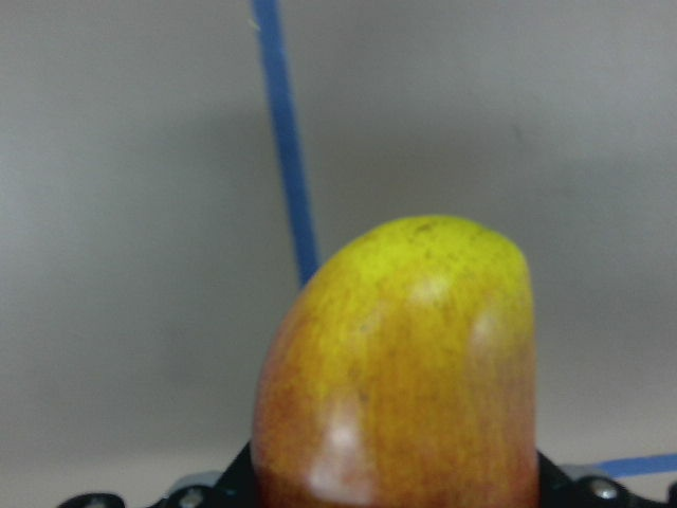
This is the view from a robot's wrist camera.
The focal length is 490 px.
the mango at (401, 370) to point (263, 424) straight line - 37 millimetres
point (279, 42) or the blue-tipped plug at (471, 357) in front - Not in view
point (603, 356) observed depth - 236 millimetres
point (61, 204) distance from viewpoint - 229 millimetres
